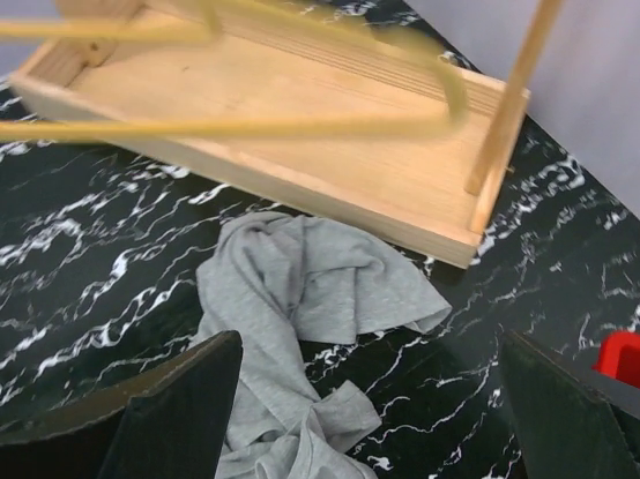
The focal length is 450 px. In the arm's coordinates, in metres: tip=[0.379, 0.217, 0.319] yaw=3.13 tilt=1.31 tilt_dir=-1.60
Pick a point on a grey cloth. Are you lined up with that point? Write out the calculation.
Grey cloth: at (285, 279)
Where the gripper would land, going straight down: (355, 441)
Gap right in the image ≈ -0.066 m
Gap up in the image ≈ 0.130 m
Image right, in the arm's axes = (cos(yaw), sin(yaw)) = (cos(3.13), sin(3.13)) = (-1.000, 0.012)
Image up, in the arm's axes = (-sin(yaw), cos(yaw)) = (-0.012, -1.000)
Move = gap right · image right + gap up · image up = -0.066 · (-1.000, 0.012) + 0.130 · (-0.012, -1.000) = (0.064, -0.131) m
Target = tip + move = (0.379, 0.217) + (0.064, -0.131) = (0.443, 0.086) m
Distance to move = √(0.064² + (-0.131)²) = 0.146 m
Lined up (within 0.02 m)? 0.146 ≥ 0.02, so no
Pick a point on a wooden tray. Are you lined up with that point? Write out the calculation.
Wooden tray: at (399, 189)
Where the gripper would land, going straight down: (355, 441)
Gap right in the image ≈ 0.048 m
Gap up in the image ≈ 0.281 m
Image right, in the arm's axes = (cos(yaw), sin(yaw)) = (cos(3.13), sin(3.13)) = (-1.000, 0.012)
Image up, in the arm's axes = (-sin(yaw), cos(yaw)) = (-0.012, -1.000)
Move = gap right · image right + gap up · image up = 0.048 · (-1.000, 0.012) + 0.281 · (-0.012, -1.000) = (-0.051, -0.280) m
Target = tip + move = (0.379, 0.217) + (-0.051, -0.280) = (0.328, -0.063) m
Distance to move = √((-0.051)² + (-0.280)²) = 0.285 m
Lined up (within 0.02 m)? 0.285 ≥ 0.02, so no
